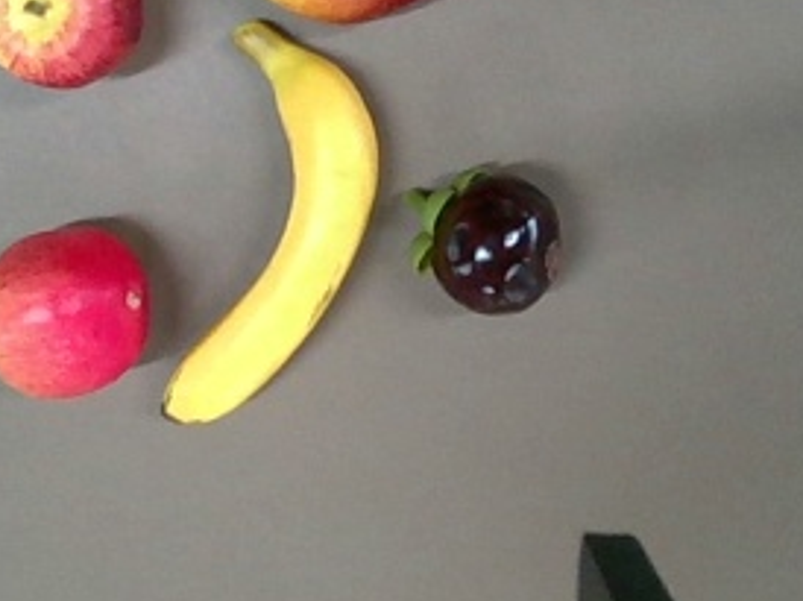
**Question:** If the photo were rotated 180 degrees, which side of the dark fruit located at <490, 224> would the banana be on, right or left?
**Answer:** Right.

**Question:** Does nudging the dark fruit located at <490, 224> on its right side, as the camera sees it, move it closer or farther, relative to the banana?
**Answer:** Closer.

